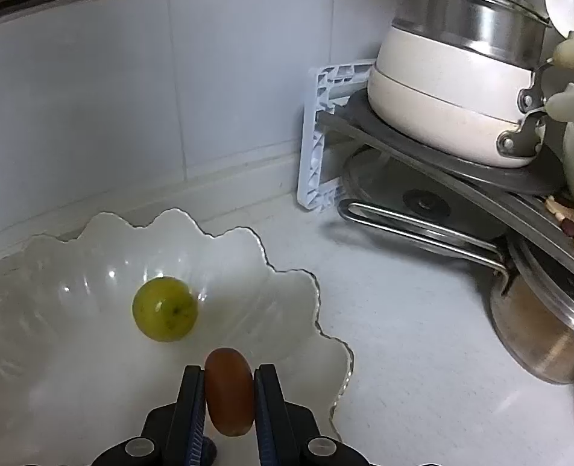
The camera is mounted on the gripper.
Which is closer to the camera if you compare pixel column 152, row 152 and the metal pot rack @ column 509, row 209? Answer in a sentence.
The metal pot rack @ column 509, row 209 is closer.
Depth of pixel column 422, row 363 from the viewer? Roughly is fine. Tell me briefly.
28 centimeters from the camera.
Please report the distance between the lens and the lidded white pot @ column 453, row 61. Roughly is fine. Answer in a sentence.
The camera is 24 centimeters from the lidded white pot @ column 453, row 61.
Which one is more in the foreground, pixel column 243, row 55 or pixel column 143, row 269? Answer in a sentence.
Pretty sure it's pixel column 143, row 269.
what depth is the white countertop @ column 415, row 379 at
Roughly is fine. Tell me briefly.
Estimated at 27 centimeters.
